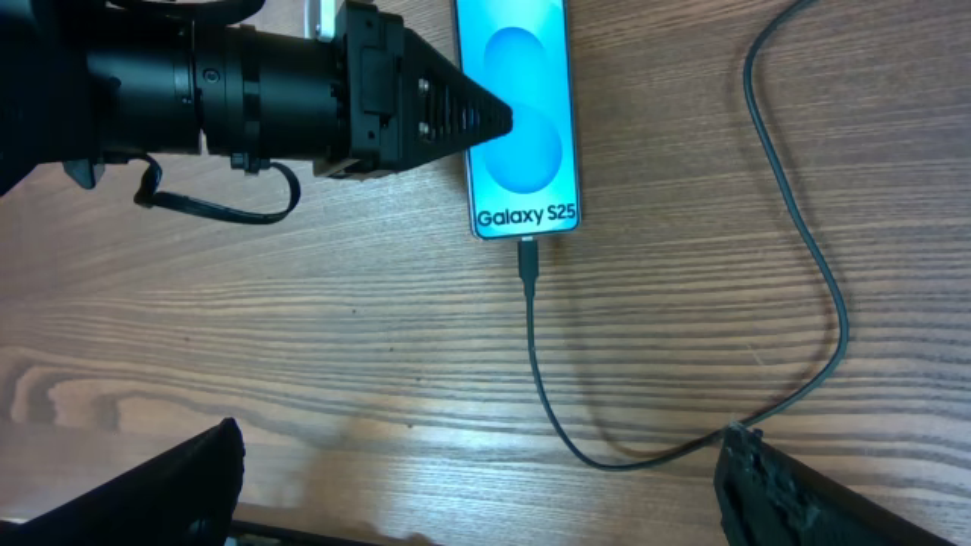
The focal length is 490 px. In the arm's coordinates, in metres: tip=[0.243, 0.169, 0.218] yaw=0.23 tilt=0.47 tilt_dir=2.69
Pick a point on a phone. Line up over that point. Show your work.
Phone: pixel (513, 32)
Where the gripper would land: (617, 281)
Offset right in the image ≈ -0.063 m
Offset up in the image ≈ 0.148 m
Image right, in the arm's axes = (cos(yaw), sin(yaw)) = (cos(0.23), sin(0.23)) = (0.974, 0.228)
Image up, in the arm's axes = (-sin(yaw), cos(yaw)) = (-0.228, 0.974)
Move = offset right · image right + offset up · image up = -0.063 · (0.974, 0.228) + 0.148 · (-0.228, 0.974) = (-0.095, 0.130) m
Target = tip + move = (0.243, 0.169) + (-0.095, 0.130) = (0.148, 0.299) m
Length of the move = √((-0.095)² + 0.130²) = 0.161 m
Lined up already (within 0.02 m)? 0.161 ≥ 0.02, so no
